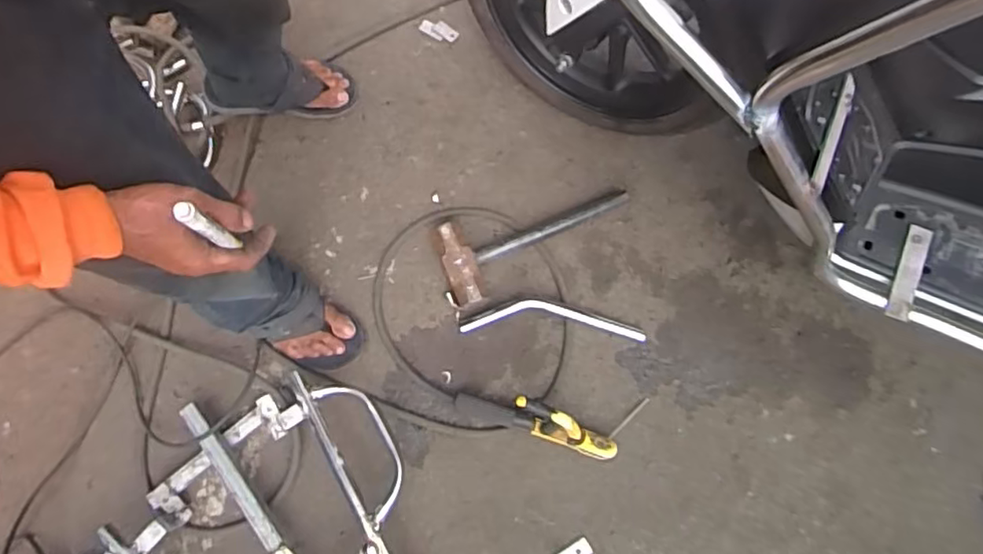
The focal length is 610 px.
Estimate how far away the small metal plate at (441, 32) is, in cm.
113.4
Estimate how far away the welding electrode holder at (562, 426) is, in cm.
92.2
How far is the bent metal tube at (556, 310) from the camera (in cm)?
98.6
